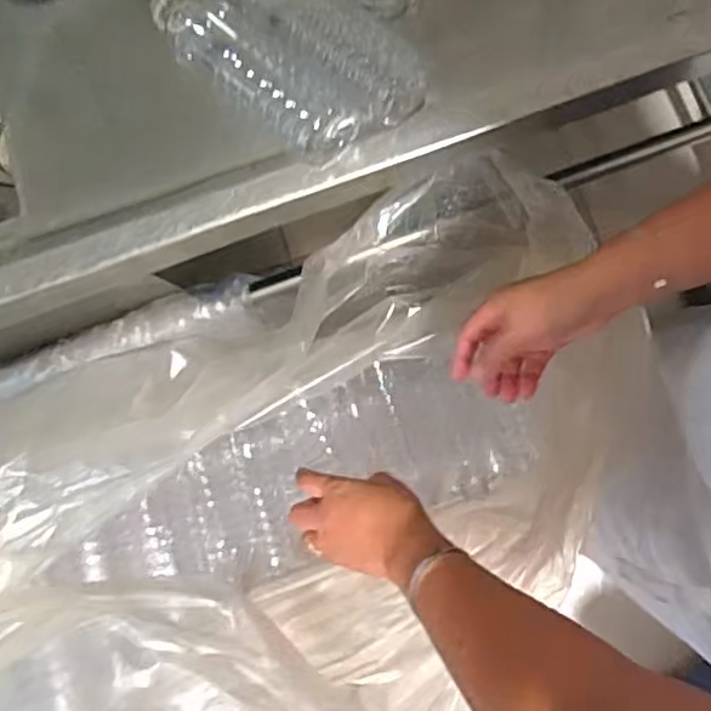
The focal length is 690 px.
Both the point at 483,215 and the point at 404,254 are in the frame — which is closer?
the point at 404,254

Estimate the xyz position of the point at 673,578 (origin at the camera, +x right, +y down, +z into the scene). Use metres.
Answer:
(0.260, 0.178, 0.550)

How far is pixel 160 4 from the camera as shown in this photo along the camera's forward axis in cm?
49.5

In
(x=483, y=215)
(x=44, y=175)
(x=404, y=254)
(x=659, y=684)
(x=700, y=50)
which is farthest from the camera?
(x=483, y=215)

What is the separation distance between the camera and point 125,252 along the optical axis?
19.96 inches

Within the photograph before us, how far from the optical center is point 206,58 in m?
0.500

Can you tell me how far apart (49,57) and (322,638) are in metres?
0.516

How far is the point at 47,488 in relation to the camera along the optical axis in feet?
1.574

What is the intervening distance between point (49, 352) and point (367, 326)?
38.7 centimetres

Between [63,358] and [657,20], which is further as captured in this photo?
[63,358]

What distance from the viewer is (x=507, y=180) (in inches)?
26.33

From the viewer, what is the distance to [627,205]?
1243 mm

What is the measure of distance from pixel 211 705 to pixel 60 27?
47.7 cm

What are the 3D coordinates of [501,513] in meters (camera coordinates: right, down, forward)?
(0.141, 0.146, 0.657)

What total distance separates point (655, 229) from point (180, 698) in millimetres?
404

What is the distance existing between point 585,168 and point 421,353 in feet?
0.984

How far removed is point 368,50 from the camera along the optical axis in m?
0.464

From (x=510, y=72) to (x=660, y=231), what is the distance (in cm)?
16.9

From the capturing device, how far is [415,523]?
553 millimetres

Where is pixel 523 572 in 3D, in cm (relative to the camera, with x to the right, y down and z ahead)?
(14.3, 17.6, 58.1)

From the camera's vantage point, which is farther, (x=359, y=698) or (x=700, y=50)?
(x=359, y=698)

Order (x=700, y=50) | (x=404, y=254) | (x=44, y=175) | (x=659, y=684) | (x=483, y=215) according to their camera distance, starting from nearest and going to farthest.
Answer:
(x=659, y=684) → (x=700, y=50) → (x=44, y=175) → (x=404, y=254) → (x=483, y=215)

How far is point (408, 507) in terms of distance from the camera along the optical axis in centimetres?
56.3
